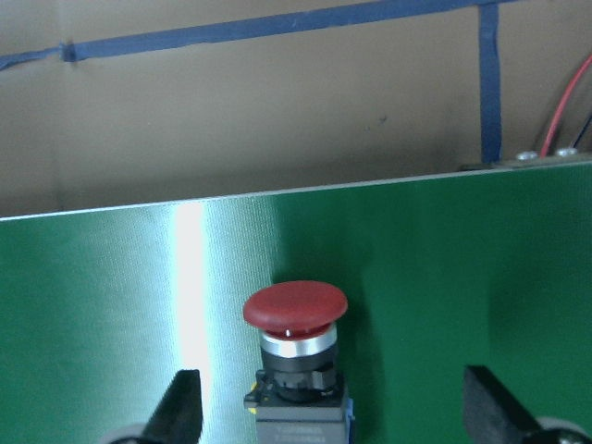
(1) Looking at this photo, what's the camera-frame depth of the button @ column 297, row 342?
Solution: 15.8 cm.
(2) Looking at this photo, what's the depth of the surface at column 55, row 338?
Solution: 20.4 cm.
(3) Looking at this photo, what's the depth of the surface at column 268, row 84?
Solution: 24.2 cm.
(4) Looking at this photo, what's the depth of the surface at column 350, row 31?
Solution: 23.2 cm.
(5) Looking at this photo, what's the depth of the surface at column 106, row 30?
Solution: 25.3 cm.
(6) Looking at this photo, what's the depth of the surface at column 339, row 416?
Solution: 16.2 cm.
